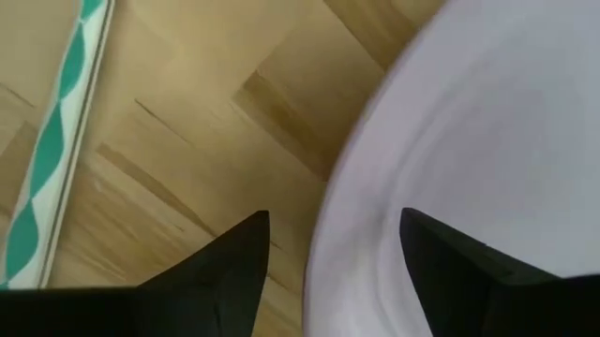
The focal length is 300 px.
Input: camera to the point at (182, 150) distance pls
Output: 11 cm
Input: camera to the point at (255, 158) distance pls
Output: 11 cm
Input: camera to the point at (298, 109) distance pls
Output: 11 cm
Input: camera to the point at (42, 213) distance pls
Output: 10 cm
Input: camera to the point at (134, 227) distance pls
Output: 12 cm
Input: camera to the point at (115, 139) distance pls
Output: 11 cm
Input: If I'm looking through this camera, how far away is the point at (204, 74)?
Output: 10 cm
